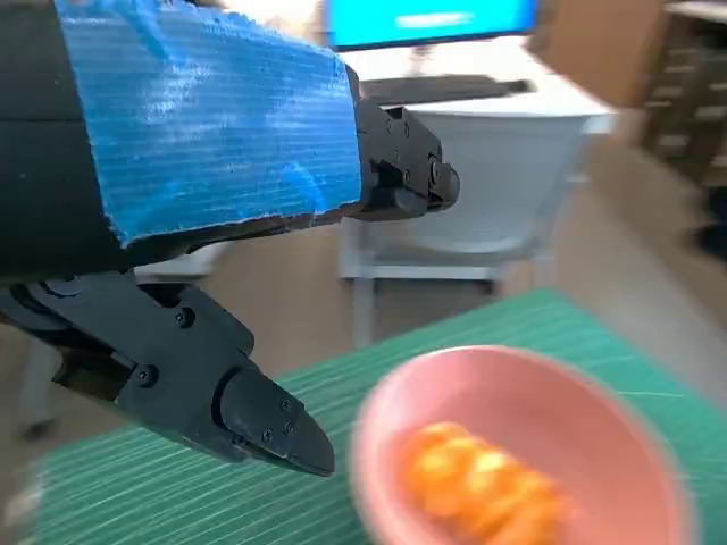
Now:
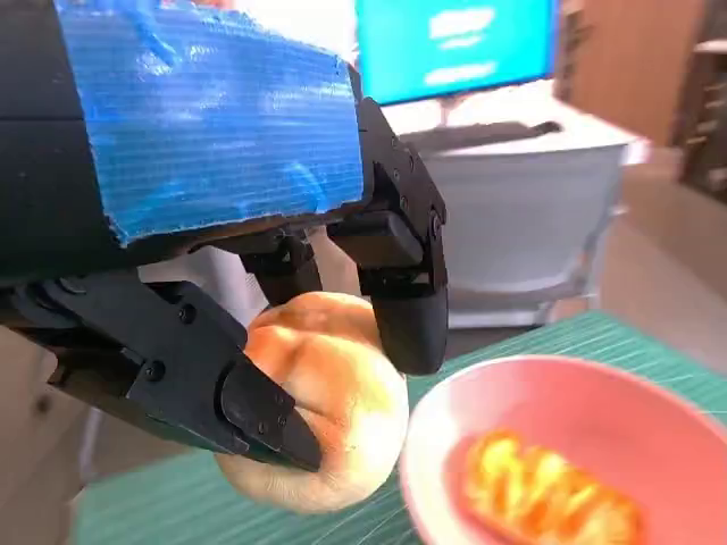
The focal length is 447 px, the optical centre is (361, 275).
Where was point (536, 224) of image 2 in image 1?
[496, 187]
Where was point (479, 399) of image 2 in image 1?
[425, 384]
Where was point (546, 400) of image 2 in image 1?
[487, 386]
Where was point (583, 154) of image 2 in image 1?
[548, 122]
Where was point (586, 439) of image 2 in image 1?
[519, 423]
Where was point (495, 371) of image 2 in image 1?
[442, 359]
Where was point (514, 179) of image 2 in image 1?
[478, 142]
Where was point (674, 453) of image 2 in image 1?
[592, 442]
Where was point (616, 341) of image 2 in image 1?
[557, 320]
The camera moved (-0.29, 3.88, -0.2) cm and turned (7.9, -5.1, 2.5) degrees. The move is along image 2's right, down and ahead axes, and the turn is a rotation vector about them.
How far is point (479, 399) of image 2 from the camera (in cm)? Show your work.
Match in image 1: (425, 384)
Lens distortion: small
Without the rotation = (425, 384) rotated by (-7.9, 5.1, -2.5) degrees = (477, 451)
Parallax in y = 451 - 399 = 52 px
Pixels from centre = 451 - 275 = 176 px
Depth = (focal length · move down - pixels from centre · move ahead) / parallax = (447 · 3.88 - 176 · (-0.2)) / 52 = (1734.36 - (-35.2)) / 52 = 1769.56 / 52 = 34.0 cm
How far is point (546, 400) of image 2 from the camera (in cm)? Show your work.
Match in image 1: (487, 386)
Lens distortion: small
Without the rotation = (487, 386) rotated by (-7.9, 5.1, -2.5) degrees = (545, 452)
Parallax in y = 452 - 400 = 52 px
Pixels from centre = 452 - 275 = 177 px
Depth = (focal length · move down - pixels from centre · move ahead) / parallax = (447 · 3.88 - 177 · (-0.2)) / 52 = (1734.36 - (-35.4)) / 52 = 1769.76 / 52 = 34.0 cm
